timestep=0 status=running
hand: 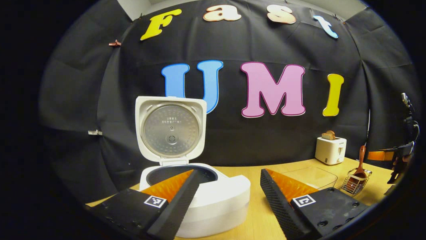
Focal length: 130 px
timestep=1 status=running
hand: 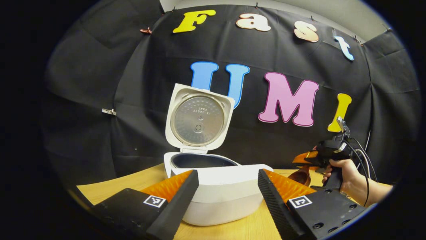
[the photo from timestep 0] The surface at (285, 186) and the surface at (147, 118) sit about 41.0 cm from each other.
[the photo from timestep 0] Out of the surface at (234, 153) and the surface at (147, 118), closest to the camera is the surface at (147, 118).
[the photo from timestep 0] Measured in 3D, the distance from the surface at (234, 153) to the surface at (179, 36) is 83.7 cm.
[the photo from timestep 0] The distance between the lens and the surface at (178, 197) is 8.7 cm.
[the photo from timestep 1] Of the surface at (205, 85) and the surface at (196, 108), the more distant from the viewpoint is the surface at (205, 85).
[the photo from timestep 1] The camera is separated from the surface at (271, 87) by 61.6 cm.
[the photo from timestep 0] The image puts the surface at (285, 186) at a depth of 8.9 cm.
